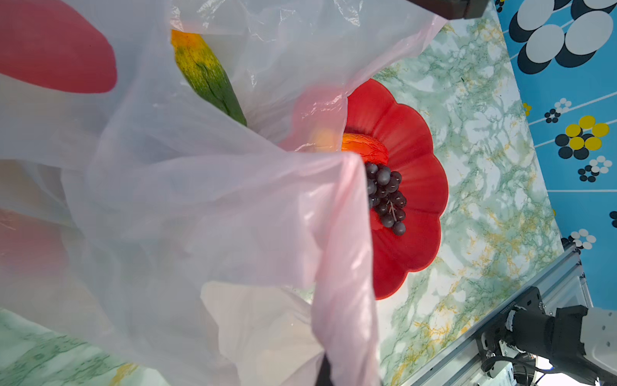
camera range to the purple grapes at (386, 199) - 0.347 m.
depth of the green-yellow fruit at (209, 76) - 0.239 m.
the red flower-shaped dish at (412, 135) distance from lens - 0.359 m.
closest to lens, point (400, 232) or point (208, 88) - Point (208, 88).
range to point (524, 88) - 0.603 m.
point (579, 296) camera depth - 0.544 m.
